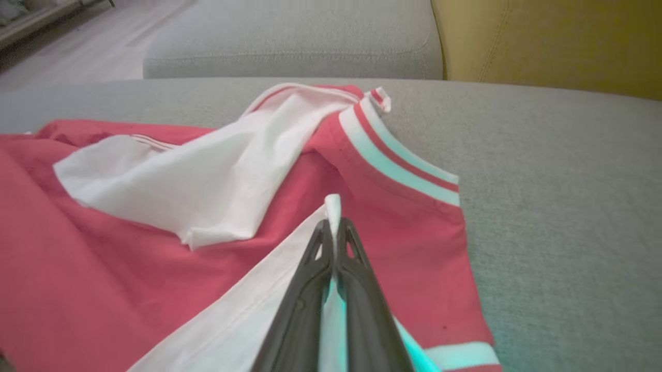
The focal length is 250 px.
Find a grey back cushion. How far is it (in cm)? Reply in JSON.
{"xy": [289, 35], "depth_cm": 40.7}
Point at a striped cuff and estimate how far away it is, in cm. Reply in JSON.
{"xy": [399, 160], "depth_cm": 12.0}
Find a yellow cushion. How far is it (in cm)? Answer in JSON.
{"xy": [548, 41], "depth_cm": 28.5}
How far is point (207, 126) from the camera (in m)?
0.218
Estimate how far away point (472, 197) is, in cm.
15.6
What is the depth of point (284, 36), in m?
0.407
